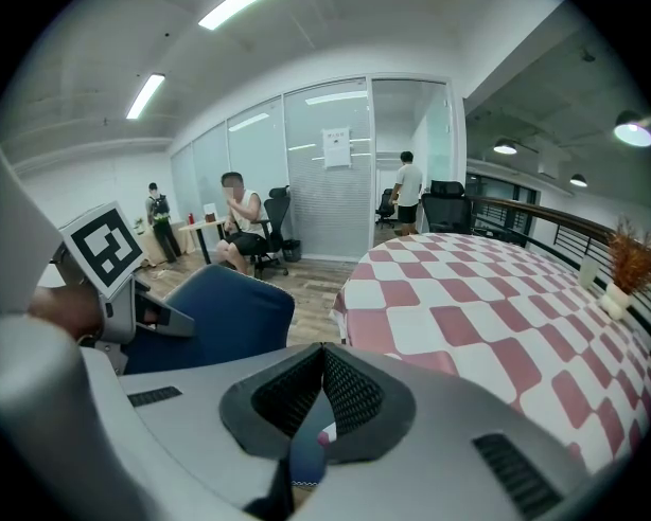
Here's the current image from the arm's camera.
The camera's distance to the surface at column 314, row 227 is greater than its distance to the surface at column 374, row 184 by 45cm.
The camera's distance to the surface at column 212, row 234 is greater than its distance to the surface at column 258, row 125 by 107cm.
The camera's distance to the surface at column 392, row 209 is greater than its distance to the surface at column 287, row 271 by 205cm.
